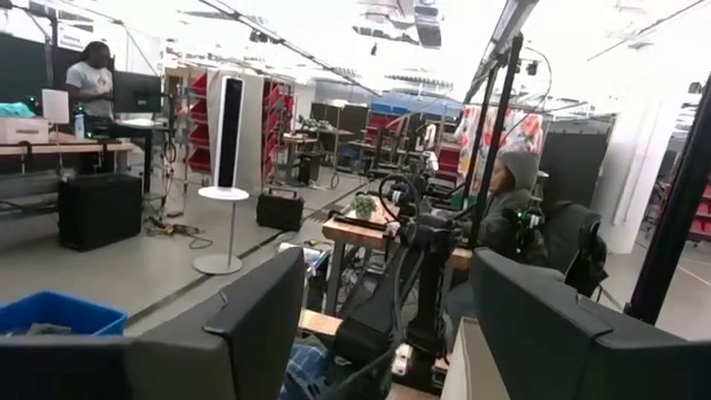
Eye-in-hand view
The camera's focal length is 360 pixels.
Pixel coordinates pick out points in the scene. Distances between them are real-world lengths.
(1) How far from the point at (538, 146) is the point at (534, 119)?
Solution: about 0.34 m
(2) how far apart the point at (29, 193) and the point at (517, 198)
Solution: about 3.64 m
(3) Pick the farther one: the point at (193, 300) or the point at (538, 146).
Solution: the point at (538, 146)
(4) how far away is the point at (118, 255) from the camera in this shot
Solution: about 2.97 m
(5) Distance from camera to the point at (534, 119): does it exceed 9 m? True or false?
Solution: false
(6) 3 m: is the point at (344, 247) farther than that from the camera? True or false?
Solution: false
(7) Compared with the point at (517, 198), is the point at (29, 193) farther from the camera? True or false?
Solution: true
(8) Estimate the real-world distance between the point at (193, 300) and the point at (118, 255).
Solution: about 1.01 m
